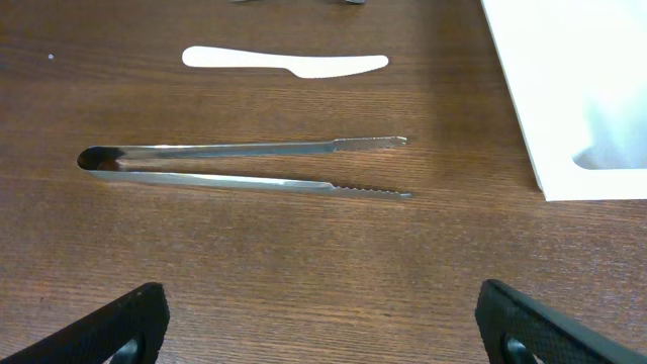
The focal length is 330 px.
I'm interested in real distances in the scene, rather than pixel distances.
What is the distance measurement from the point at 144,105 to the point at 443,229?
0.814 ft

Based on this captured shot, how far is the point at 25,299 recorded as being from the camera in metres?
0.20

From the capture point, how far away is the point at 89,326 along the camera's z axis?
0.07m

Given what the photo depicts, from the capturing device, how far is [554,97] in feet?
0.74

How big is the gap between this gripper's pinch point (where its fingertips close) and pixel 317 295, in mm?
97

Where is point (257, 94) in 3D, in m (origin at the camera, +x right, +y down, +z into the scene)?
(-0.054, -0.070, 0.260)

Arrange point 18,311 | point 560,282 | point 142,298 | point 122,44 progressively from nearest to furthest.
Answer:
1. point 142,298
2. point 560,282
3. point 18,311
4. point 122,44

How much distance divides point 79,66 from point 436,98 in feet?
1.04

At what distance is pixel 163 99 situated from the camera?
268 mm

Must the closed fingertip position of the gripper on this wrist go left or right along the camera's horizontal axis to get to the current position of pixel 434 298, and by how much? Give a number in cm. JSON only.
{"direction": "right", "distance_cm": 6.1}

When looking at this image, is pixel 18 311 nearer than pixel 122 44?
Yes

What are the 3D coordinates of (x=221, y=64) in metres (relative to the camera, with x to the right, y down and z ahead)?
(-0.088, -0.101, 0.279)

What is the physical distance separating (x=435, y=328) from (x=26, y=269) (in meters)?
0.26

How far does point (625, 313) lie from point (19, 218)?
0.38 m

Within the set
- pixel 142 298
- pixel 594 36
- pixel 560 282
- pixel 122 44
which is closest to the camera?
pixel 142 298

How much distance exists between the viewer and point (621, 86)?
0.23 meters

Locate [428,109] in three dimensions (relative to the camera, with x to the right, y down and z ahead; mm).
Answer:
(74, -53, 237)

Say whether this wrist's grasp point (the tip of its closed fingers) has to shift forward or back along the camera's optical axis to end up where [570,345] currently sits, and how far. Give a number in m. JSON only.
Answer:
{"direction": "back", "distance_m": 0.034}

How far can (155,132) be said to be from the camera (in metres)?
0.25

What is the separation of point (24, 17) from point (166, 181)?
0.940 ft

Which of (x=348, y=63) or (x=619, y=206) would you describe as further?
(x=348, y=63)

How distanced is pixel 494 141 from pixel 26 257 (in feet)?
1.06

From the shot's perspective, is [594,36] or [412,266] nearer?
[412,266]

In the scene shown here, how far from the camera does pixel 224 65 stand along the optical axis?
0.28 metres

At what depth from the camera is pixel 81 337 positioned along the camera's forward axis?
6.4 centimetres

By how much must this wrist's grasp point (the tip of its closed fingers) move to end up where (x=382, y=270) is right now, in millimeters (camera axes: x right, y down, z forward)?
(34, 17, 95)

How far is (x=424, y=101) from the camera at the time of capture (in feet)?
0.79
